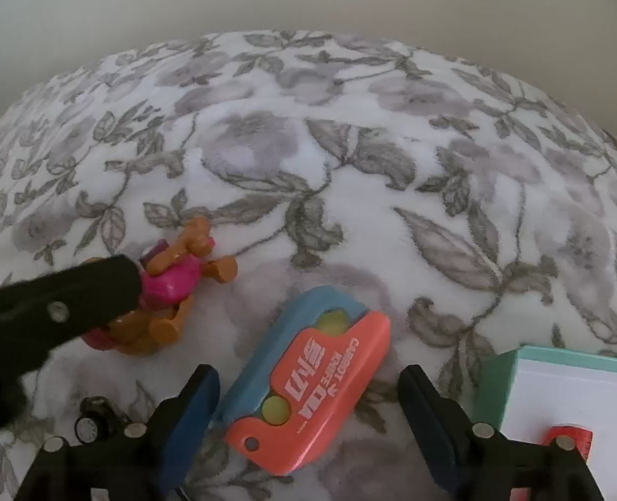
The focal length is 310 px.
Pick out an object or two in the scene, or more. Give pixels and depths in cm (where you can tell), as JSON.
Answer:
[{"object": "small black toy car", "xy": [94, 422], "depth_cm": 8.0}, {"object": "teal box", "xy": [602, 369]}, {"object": "floral blanket", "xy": [352, 159], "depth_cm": 16.0}]

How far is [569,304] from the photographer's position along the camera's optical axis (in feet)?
0.389

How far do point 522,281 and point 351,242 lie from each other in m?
0.090

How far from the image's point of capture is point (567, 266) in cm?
12.8

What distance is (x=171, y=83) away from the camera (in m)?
0.236

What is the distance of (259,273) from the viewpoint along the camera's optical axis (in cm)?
13.8

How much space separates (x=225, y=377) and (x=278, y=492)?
5.4cm

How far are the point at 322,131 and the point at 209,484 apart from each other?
180 millimetres

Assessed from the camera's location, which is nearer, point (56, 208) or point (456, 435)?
point (456, 435)

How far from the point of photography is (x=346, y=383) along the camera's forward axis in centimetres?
9.5

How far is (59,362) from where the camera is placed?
0.122 metres

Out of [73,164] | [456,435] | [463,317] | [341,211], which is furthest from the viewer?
[73,164]

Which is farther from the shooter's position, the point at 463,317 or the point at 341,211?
the point at 341,211

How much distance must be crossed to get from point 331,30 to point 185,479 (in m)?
0.376

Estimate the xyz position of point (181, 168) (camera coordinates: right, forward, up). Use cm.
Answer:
(-7.5, 16.8, 5.0)

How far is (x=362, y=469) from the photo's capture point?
3.79 inches

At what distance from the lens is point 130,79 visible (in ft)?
0.854

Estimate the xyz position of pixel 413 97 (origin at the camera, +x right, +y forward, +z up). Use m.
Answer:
(0.075, 0.196, 0.113)
